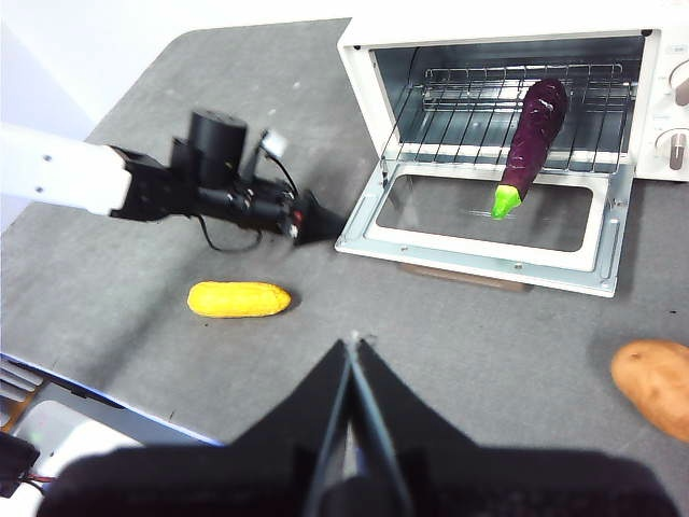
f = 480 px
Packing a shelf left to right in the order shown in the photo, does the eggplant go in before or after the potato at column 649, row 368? Before
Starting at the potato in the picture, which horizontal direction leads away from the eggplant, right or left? Right
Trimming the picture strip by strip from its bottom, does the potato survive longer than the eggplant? No
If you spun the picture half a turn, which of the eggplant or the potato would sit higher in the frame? The potato
